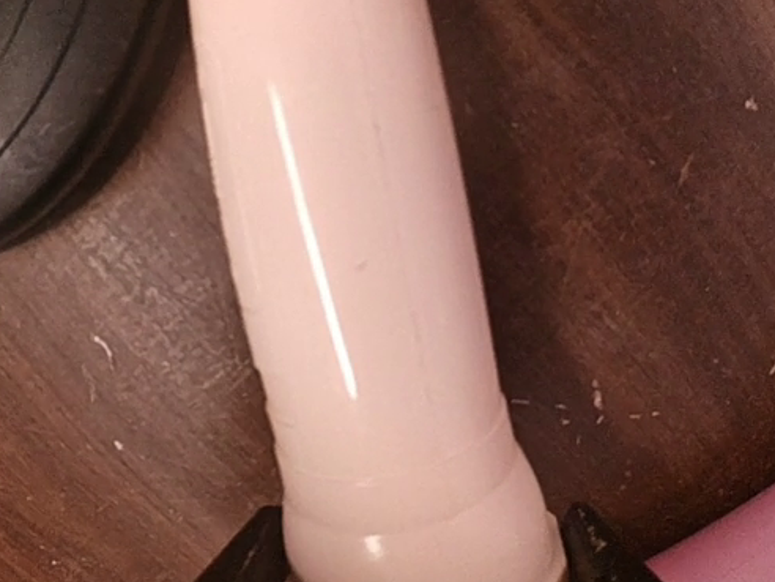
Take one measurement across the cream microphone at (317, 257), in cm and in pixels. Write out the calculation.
Actual size ≈ 3.3 cm
Edges: (231, 273), (472, 229)
Size in the image = √((472 - 231)² + (273 - 229)²) = 245 px
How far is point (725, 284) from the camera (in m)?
0.109
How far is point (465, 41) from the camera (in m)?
0.093
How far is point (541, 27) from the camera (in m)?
0.094
